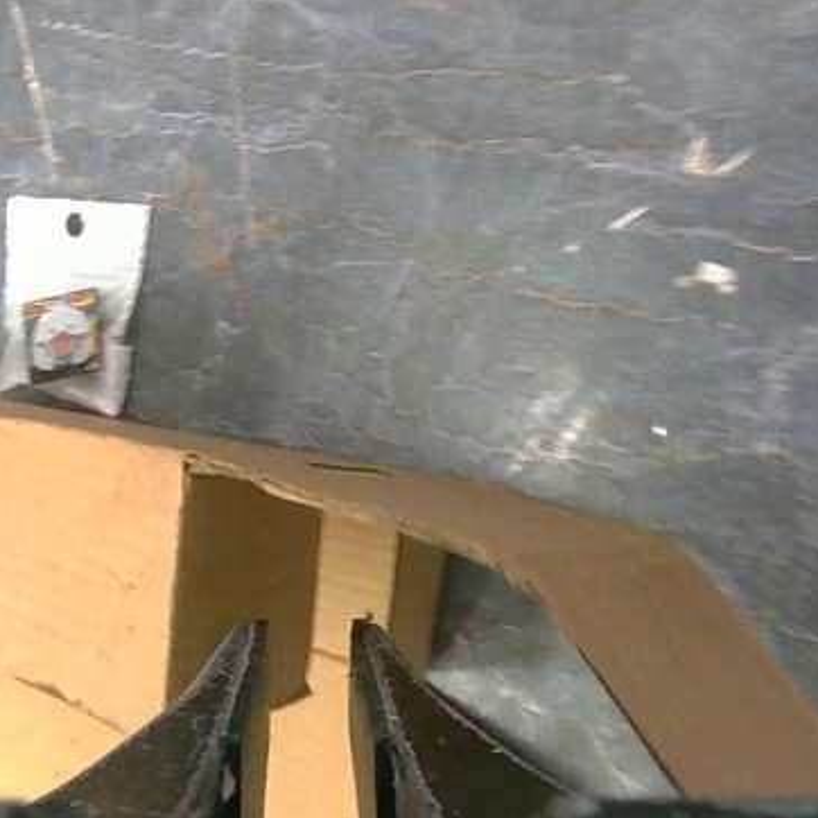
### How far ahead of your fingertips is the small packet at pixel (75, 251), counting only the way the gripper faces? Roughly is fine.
17 centimeters

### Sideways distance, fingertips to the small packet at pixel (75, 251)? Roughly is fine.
Left by 7 centimeters

